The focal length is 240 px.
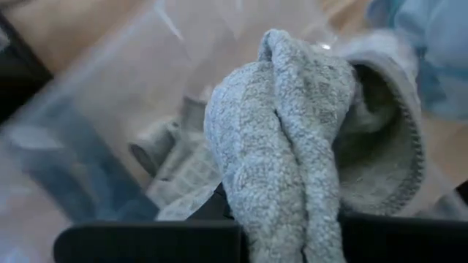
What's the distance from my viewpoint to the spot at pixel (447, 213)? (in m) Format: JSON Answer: {"answer_m": 0.268}
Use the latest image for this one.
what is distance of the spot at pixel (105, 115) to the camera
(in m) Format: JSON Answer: {"answer_m": 0.265}
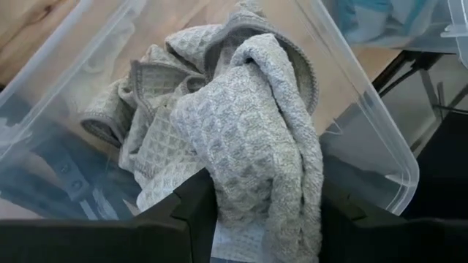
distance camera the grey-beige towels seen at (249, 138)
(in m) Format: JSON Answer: {"answer_m": 0.078}
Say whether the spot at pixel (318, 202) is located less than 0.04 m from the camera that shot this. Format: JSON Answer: {"answer": false}
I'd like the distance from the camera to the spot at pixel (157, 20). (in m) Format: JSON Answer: {"answer_m": 0.229}
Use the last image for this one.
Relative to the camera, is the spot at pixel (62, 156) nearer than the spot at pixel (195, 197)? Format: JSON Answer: {"answer": false}
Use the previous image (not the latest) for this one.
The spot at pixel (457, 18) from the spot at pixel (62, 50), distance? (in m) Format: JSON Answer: {"answer_m": 0.373}
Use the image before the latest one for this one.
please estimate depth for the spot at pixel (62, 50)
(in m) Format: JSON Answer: {"answer_m": 0.257}
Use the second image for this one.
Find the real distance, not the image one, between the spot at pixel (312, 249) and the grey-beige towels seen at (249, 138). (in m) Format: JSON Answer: {"answer_m": 0.041}
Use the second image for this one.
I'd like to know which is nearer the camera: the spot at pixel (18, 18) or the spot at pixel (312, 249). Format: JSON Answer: {"answer": "spot at pixel (312, 249)"}
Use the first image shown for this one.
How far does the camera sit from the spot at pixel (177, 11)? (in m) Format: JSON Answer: {"answer_m": 0.250}
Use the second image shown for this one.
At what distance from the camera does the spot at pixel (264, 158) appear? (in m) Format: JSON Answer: {"answer_m": 0.075}
